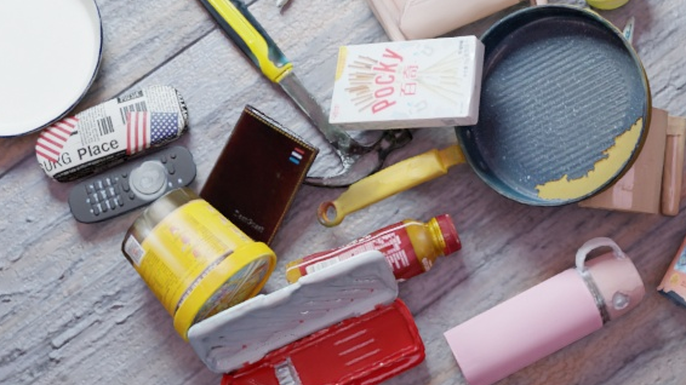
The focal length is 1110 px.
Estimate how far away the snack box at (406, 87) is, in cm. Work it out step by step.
Endpoints: (333, 86), (482, 78)
Real size ~ 14.9 cm
Size in the image = sqrt((482 - 333)**2 + (86 - 78)**2) = 149 px
Distance from the camera = focal length * real size / size in the image = 1110 * 14.9 / 149 = 111.0 cm
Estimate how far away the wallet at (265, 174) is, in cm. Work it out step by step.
Endpoints: (283, 126), (232, 223)
Real size ~ 11.3 cm
Size in the image = sqrt((283 - 232)**2 + (223 - 126)**2) = 110 px
Distance from the camera = focal length * real size / size in the image = 1110 * 11.3 / 110 = 114.0 cm
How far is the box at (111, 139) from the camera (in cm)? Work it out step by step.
Endpoints: (37, 162), (184, 103)
Real size ~ 16.6 cm
Size in the image = sqrt((184 - 37)**2 + (162 - 103)**2) = 158 px
Distance from the camera = focal length * real size / size in the image = 1110 * 16.6 / 158 = 116.6 cm
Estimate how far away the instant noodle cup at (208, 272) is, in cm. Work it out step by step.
Endpoints: (160, 197), (234, 306)
Real size ~ 13.1 cm
Size in the image = sqrt((234 - 160)**2 + (306 - 197)**2) = 132 px
Distance from the camera = focal length * real size / size in the image = 1110 * 13.1 / 132 = 110.2 cm
